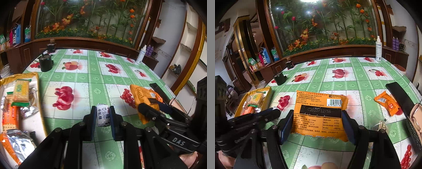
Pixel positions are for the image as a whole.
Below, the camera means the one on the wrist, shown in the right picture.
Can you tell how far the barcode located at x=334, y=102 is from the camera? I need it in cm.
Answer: 11.8
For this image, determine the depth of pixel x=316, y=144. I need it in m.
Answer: 0.150
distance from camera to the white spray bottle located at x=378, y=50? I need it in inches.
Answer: 13.9
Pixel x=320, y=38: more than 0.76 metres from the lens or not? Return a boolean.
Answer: True
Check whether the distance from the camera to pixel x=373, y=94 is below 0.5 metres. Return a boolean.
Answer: True
